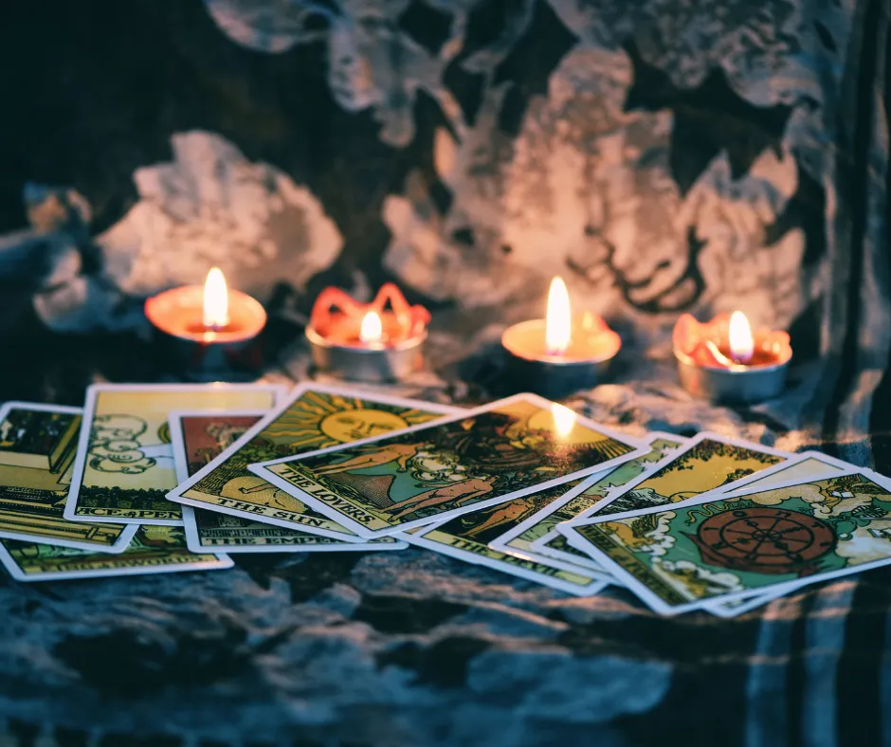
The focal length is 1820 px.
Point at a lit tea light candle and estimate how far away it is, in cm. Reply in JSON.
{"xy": [367, 336], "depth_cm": 60.6}
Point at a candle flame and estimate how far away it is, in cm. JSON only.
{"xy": [557, 318], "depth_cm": 59.7}
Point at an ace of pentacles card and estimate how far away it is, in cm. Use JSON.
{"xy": [140, 446], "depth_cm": 54.8}
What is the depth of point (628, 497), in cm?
52.0
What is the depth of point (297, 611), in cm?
47.1
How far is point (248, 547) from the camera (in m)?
0.492
